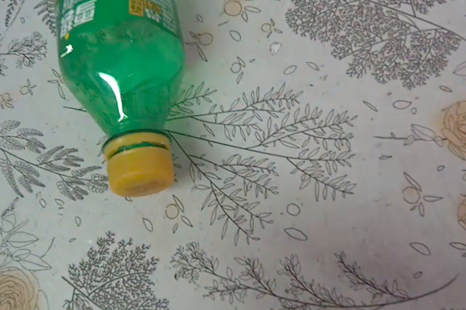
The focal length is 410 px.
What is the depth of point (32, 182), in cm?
23.2
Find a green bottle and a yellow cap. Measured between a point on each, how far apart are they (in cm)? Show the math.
Green bottle: at (120, 42), depth: about 17.9 cm
Yellow cap: at (141, 171), depth: about 17.8 cm
Offset across the image: about 5.4 cm
Depth offset = 17.9 - 17.8 = 0.1 cm
Total distance = sqrt(offset across the image^2 + depth offset^2) = sqrt(5.4^2 + 0.1^2) = 5.4 cm
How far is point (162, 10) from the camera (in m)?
0.19
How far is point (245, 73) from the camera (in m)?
0.23
